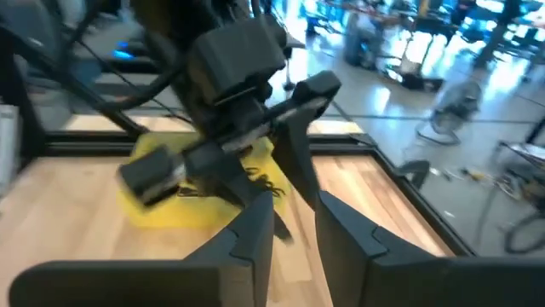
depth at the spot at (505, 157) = 255 cm
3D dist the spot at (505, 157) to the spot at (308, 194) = 319 cm
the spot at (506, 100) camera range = 394 cm
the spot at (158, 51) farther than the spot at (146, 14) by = 3 cm
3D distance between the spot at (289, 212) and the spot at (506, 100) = 490 cm
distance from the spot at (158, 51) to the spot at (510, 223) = 240 cm
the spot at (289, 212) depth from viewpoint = 48 cm
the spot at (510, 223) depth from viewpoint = 182 cm
